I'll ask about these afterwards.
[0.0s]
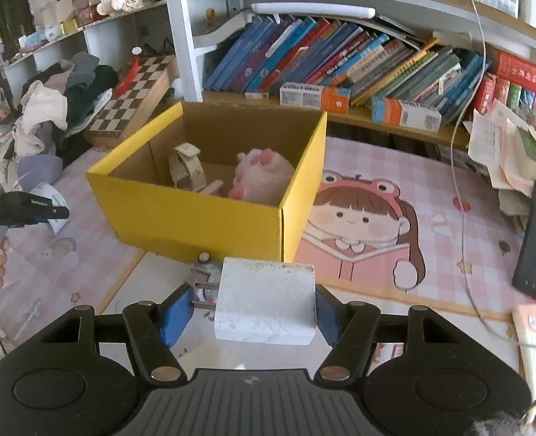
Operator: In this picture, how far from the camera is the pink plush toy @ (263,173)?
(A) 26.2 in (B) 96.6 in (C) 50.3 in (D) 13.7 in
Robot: (D)
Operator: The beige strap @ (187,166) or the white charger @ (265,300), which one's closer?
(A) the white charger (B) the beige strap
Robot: (A)
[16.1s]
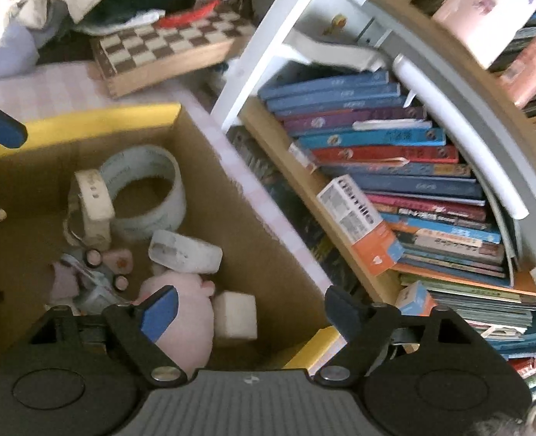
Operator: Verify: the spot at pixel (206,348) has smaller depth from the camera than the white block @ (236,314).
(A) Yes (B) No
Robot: (A)
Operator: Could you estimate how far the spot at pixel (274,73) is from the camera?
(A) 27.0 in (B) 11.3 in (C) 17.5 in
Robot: (C)
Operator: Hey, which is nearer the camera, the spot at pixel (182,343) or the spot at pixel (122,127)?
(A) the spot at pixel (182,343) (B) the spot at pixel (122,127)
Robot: (A)
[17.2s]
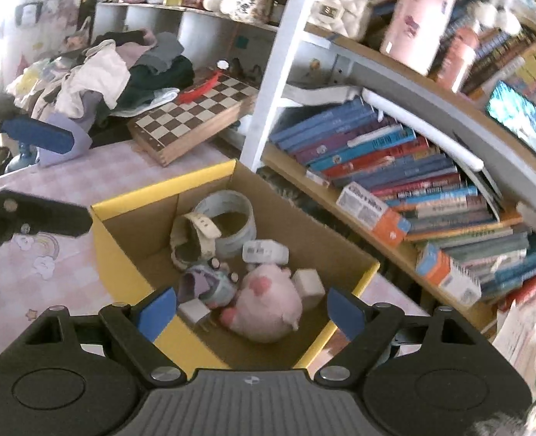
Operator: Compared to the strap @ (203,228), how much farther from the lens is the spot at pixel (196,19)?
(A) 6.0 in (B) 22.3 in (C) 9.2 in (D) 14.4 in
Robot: (D)
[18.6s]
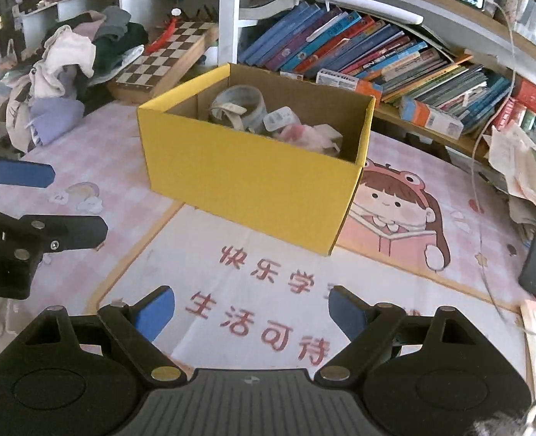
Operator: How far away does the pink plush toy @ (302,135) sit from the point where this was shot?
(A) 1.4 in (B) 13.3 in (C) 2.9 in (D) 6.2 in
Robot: (B)
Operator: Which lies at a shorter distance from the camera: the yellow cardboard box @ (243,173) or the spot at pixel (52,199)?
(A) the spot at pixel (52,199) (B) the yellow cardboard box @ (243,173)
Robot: (B)
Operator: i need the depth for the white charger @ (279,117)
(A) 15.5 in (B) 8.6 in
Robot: (A)
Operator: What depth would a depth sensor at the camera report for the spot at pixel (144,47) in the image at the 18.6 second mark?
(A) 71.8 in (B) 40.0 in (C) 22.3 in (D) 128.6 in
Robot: (C)
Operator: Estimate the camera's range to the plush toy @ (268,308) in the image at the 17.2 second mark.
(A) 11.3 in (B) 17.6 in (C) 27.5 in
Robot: (A)
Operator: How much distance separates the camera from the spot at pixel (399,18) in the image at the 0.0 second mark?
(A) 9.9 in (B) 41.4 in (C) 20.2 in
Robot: (C)
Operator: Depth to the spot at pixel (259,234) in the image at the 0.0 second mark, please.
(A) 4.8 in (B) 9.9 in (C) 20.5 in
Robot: (B)
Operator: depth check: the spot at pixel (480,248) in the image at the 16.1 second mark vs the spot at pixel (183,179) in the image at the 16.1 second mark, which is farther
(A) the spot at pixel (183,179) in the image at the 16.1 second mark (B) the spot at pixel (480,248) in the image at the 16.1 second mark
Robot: (B)
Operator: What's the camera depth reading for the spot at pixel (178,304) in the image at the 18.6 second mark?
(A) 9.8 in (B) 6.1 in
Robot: (A)
